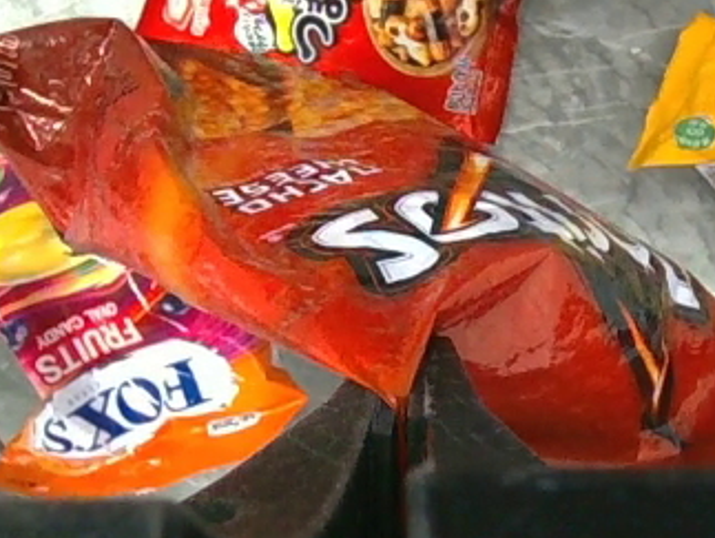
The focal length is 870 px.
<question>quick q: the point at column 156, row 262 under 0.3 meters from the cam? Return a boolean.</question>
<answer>True</answer>
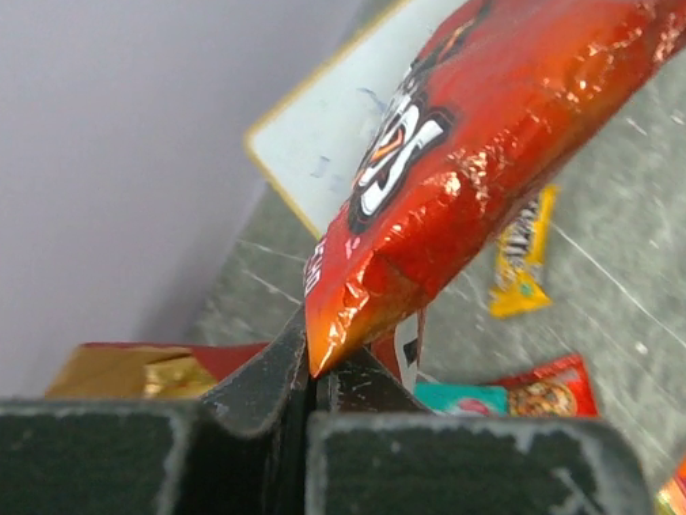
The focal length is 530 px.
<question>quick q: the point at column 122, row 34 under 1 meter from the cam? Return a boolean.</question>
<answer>True</answer>
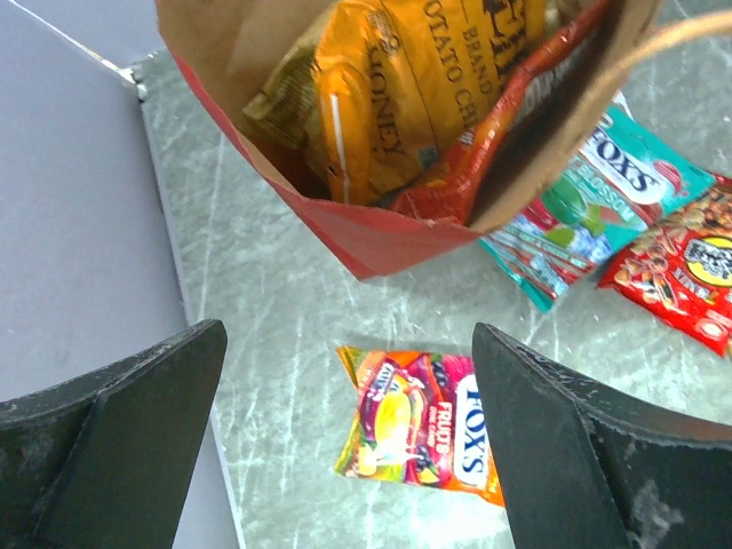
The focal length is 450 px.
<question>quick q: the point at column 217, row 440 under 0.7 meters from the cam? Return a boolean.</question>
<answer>True</answer>
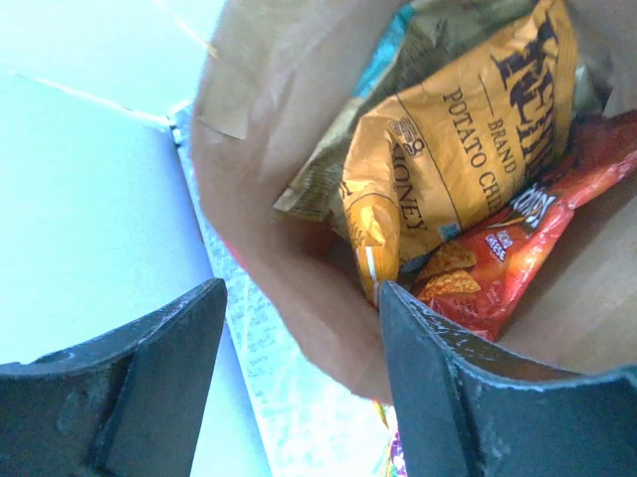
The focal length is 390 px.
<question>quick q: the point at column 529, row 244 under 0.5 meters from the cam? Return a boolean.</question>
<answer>True</answer>
